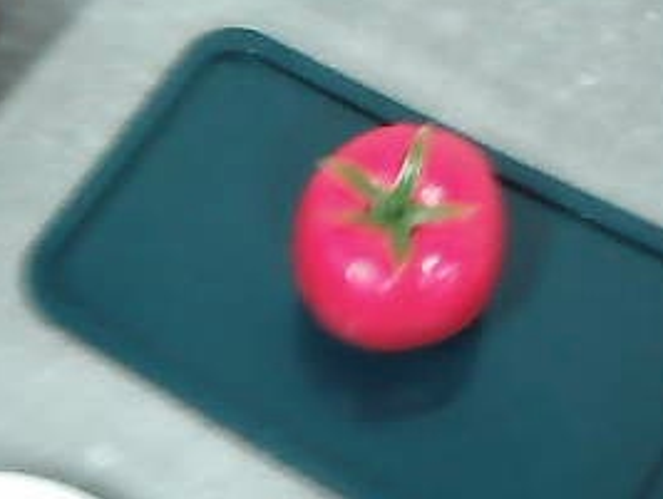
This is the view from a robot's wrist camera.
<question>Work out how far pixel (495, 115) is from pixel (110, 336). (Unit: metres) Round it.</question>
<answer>0.19 metres</answer>
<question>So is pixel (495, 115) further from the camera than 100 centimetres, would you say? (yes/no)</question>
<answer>no</answer>
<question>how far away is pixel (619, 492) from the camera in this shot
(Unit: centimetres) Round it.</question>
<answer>41 centimetres</answer>
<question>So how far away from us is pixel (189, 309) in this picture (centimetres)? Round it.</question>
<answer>45 centimetres</answer>
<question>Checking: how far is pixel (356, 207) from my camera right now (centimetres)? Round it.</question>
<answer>40 centimetres</answer>
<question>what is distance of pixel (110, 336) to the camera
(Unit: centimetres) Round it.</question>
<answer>44 centimetres</answer>
